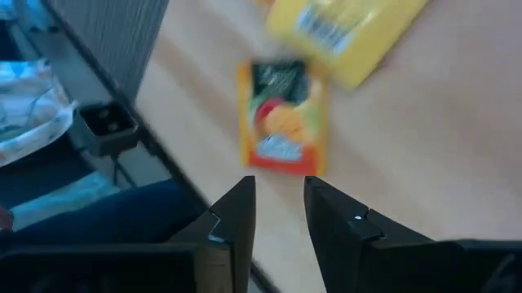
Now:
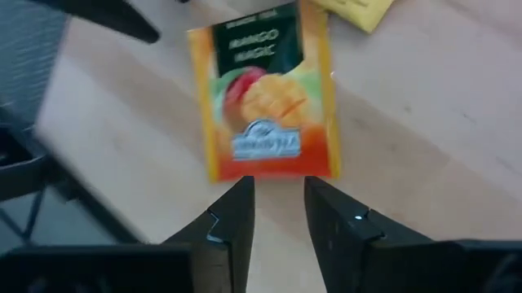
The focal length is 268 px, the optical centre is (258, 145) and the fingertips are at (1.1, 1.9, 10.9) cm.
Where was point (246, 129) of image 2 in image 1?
[268, 137]
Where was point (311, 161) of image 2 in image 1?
[306, 166]
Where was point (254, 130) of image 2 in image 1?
[272, 139]
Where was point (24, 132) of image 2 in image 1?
[128, 108]
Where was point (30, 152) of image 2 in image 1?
[130, 123]
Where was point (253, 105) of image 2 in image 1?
[273, 122]
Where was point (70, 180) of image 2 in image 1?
[154, 142]
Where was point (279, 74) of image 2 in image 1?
[292, 104]
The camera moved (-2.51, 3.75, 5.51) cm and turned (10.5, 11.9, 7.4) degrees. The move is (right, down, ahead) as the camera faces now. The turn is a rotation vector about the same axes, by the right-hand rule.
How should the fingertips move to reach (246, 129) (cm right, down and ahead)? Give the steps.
In image 1: (268, 137)
Lens distortion: small
Corrected for the turn = (268, 137) rotated by (-10.5, -11.9, -7.4) degrees = (214, 189)
Shift in y = 189 − 129 = 60 px
Pixels from centre = 189 − 145 = 44 px
Depth = (focal length × move down − pixels from centre × move ahead) / shift = (268 × 3.75 − 44 × 5.51) / 60 = (1005 − 242.44) / 60 = 762.56 / 60 = 12.7 cm
Right of the camera = (x − centre x) × depth / focal length = (246 − 258) × 12.7 / 268 = -0.6 cm
Down from the camera = (y − centre y) × depth / focal length = (129 − 145) × 12.7 / 268 = -0.8 cm
From the fingertips = (right, down, depth) − fingertips = (-0.6, -0.8, 12.7) − (1.1, 1.9, 10.9) = (-1.7, -2.7, 1.8) cm
Is that point where the fingertips would close? no
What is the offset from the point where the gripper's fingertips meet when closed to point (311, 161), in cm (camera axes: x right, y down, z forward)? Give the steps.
In image 1: (306, 166)
Lens distortion: small
Corrected for the turn = (306, 166) rotated by (-10.5, -11.9, -7.4) degrees = (256, 213)
Shift in x = 256 − 311 = -55 px
Pixels from centre = 256 − 258 = -2 px
Depth = (focal length × move right − pixels from centre × move ahead) / shift = (268 × (-2.51) − (-2) × 5.51) / (-55) = (-672.68 − (-11.02)) / (-55) = -661.66 / (-55) = 12.0 cm
Right of the camera = (x − centre x) × depth / focal length = (311 − 258) × 12.0 / 268 = 2.4 cm
Down from the camera = (y − centre y) × depth / focal length = (161 − 145) × 12.0 / 268 = 0.7 cm
From the fingertips = (right, down, depth) − fingertips = (2.4, 0.7, 12.0) − (1.1, 1.9, 10.9) = (1.3, -1.2, 1.1) cm
Is that point where the fingertips would close? maybe
